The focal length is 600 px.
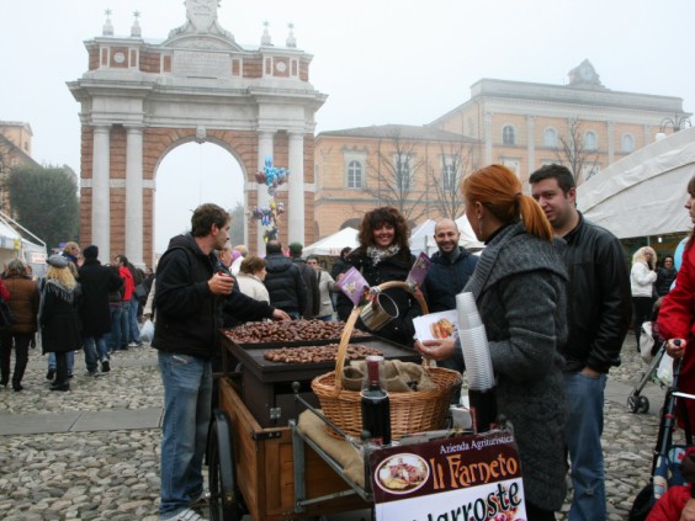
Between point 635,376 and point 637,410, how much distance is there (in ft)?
8.99

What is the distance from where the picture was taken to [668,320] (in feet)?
11.9

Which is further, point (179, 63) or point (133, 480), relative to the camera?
point (179, 63)

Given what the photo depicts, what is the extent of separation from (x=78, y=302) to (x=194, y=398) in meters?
7.25

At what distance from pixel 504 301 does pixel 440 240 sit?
2.95 m

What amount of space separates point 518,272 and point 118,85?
30.6m

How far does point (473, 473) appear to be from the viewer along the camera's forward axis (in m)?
1.91

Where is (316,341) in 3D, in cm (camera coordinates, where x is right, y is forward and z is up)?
(-19, 365, -49)

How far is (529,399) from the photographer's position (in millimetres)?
2252

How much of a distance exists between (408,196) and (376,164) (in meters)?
4.10

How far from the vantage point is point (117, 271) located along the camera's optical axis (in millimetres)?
11382

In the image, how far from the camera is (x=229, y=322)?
234 inches

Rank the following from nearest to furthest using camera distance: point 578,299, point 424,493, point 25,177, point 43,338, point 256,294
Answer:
1. point 424,493
2. point 578,299
3. point 256,294
4. point 43,338
5. point 25,177

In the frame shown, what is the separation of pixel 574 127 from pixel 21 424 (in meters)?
49.5

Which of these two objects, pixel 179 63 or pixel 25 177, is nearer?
pixel 179 63

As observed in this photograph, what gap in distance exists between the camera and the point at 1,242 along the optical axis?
16.6 meters

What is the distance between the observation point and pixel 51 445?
6.00 metres

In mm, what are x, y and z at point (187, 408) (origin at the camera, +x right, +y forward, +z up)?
(-1044, 3901, -967)

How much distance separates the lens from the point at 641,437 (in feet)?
19.9

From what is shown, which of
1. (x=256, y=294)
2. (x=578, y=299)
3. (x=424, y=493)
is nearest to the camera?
(x=424, y=493)

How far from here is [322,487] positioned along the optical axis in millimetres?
2777

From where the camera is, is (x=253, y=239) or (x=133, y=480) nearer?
(x=133, y=480)

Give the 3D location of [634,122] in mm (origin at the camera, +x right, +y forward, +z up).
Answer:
(26571, 57181, 12816)
